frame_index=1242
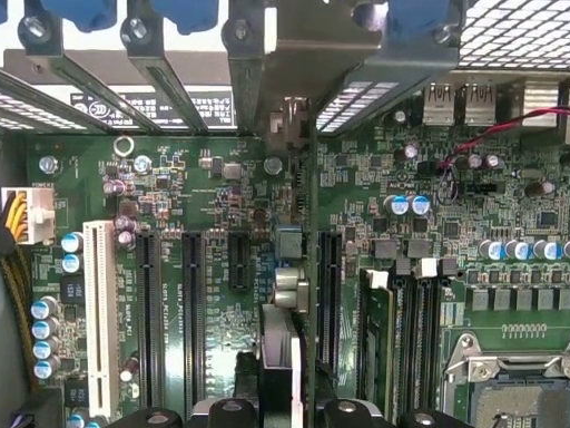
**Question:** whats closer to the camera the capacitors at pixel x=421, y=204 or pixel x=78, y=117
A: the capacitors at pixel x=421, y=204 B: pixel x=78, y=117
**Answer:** B: pixel x=78, y=117

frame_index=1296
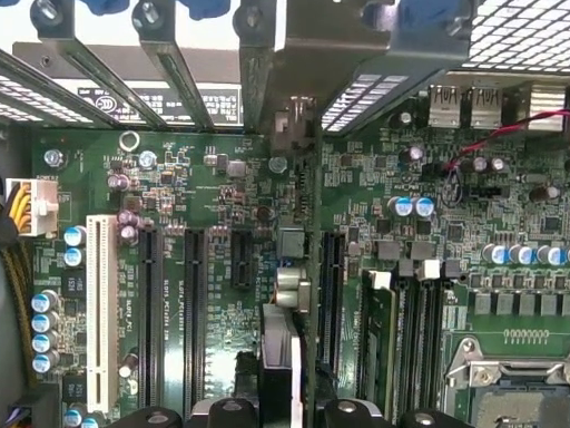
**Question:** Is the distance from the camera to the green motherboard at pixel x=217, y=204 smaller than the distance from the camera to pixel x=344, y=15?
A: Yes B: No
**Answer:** B: No

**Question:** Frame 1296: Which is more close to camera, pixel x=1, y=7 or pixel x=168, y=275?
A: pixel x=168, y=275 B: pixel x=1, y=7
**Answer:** B: pixel x=1, y=7

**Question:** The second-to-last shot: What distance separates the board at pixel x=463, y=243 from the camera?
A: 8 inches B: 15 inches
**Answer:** A: 8 inches

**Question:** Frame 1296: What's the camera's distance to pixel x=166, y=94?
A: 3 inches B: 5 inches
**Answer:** B: 5 inches

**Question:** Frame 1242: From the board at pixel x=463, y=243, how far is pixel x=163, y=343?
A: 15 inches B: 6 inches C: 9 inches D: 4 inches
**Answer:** B: 6 inches

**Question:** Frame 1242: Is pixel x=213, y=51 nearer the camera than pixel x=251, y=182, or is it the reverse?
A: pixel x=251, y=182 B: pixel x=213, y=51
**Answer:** B: pixel x=213, y=51

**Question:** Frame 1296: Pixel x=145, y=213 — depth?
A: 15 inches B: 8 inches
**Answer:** B: 8 inches

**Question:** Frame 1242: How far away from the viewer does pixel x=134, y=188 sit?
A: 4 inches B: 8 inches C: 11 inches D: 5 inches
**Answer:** B: 8 inches

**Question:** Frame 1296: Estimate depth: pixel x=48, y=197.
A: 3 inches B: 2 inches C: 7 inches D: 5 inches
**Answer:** C: 7 inches

